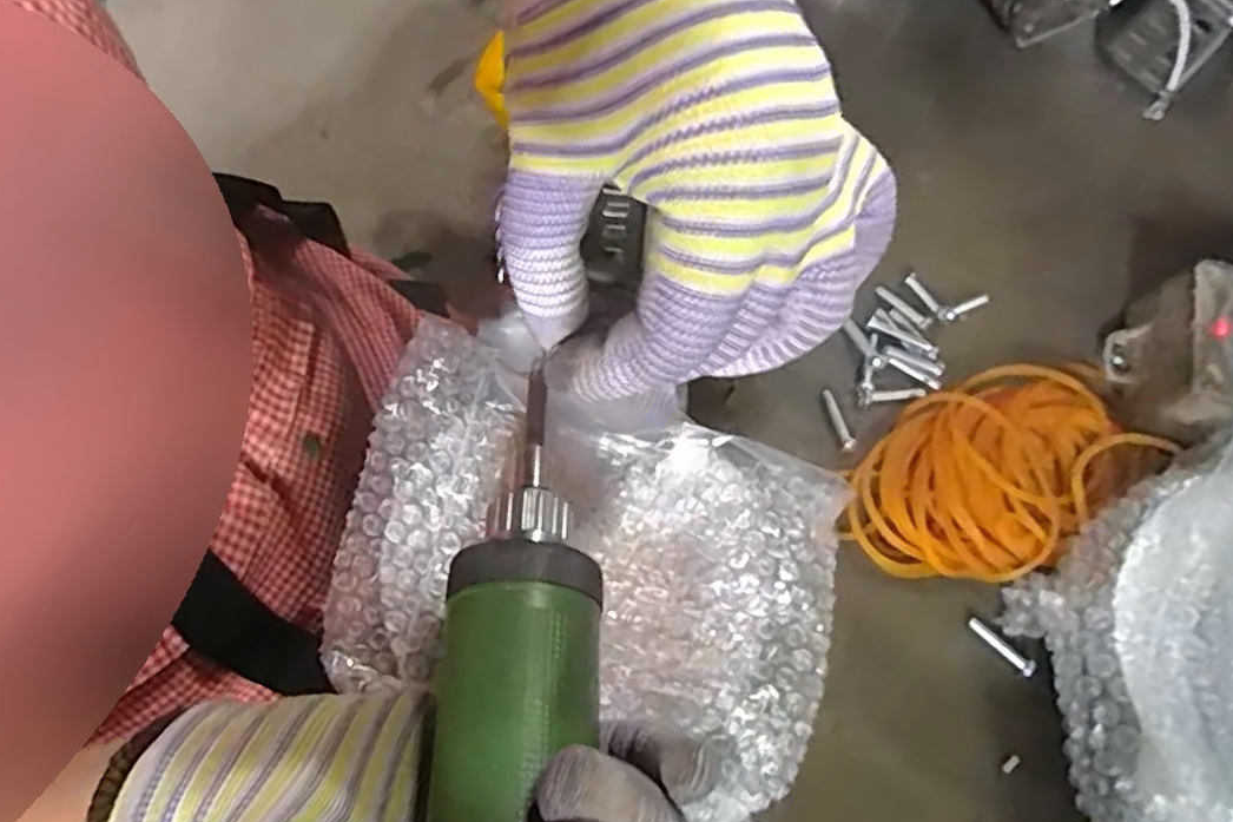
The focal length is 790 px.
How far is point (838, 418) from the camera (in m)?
0.27
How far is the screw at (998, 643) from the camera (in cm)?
25.4
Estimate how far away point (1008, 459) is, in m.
0.25
